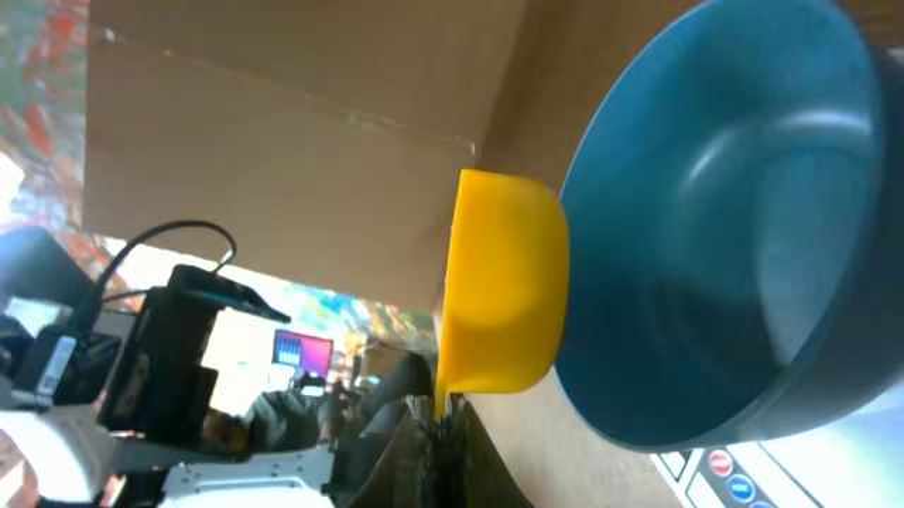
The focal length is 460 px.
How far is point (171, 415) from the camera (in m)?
0.315
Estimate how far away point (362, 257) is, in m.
1.031
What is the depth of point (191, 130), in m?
0.911
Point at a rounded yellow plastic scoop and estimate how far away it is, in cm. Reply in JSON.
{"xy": [506, 273], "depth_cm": 10.2}
